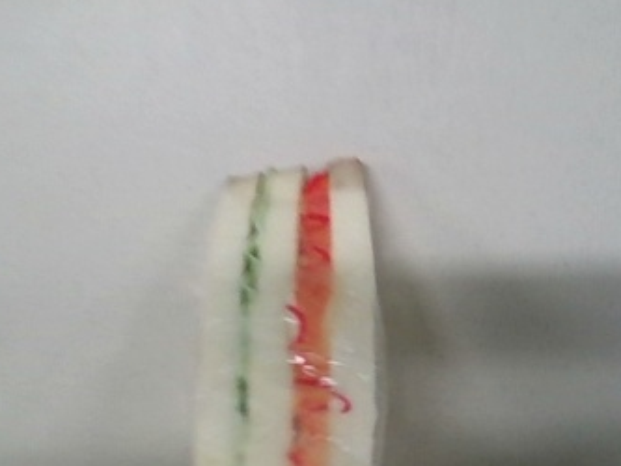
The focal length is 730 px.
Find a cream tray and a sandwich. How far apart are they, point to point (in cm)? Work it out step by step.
Cream tray: at (607, 138), depth ≈ 22.9 cm
Sandwich: at (284, 420), depth ≈ 18.9 cm
Offset across the image ≈ 13.1 cm
Depth offset = 22.9 - 18.9 = 4.0 cm
Total distance = √(offset across the image² + depth offset²) = √(13.1² + 4.0²) = 13.7 cm
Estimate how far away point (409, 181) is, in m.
0.238
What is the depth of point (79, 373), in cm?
26.6
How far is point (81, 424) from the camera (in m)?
0.271
